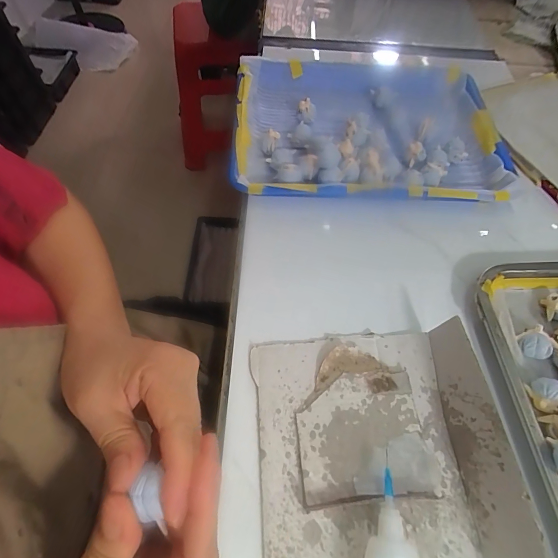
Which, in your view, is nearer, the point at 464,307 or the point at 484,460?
the point at 484,460

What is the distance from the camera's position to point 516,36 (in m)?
0.657

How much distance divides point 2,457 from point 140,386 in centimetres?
8.0

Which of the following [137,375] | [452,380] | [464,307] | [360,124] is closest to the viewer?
[137,375]

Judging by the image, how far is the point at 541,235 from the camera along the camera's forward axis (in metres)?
0.390

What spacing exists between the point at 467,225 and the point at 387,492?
28.0 centimetres

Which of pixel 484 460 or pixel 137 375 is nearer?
pixel 137 375

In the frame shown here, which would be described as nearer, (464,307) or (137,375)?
(137,375)

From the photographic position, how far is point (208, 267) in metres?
1.282

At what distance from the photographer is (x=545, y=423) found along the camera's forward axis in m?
0.285

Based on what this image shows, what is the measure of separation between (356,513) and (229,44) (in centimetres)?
143.3

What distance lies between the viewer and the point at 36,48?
180.4 cm

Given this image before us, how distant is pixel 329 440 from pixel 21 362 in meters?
0.219

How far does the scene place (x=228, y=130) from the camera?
1517 millimetres

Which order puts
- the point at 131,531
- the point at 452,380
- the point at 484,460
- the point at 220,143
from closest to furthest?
the point at 131,531 < the point at 484,460 < the point at 452,380 < the point at 220,143

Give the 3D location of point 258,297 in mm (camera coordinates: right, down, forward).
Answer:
(-31, 28, 515)

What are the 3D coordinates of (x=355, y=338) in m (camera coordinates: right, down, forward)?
(0.071, 0.056, 0.322)

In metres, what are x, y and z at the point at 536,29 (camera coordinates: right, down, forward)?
(0.474, -0.459, 0.636)

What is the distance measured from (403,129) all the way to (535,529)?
0.437 m

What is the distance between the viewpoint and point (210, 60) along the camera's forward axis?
132.3 cm

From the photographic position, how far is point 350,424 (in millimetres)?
283

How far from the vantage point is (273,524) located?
0.250m

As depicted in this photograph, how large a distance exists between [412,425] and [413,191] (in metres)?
0.241
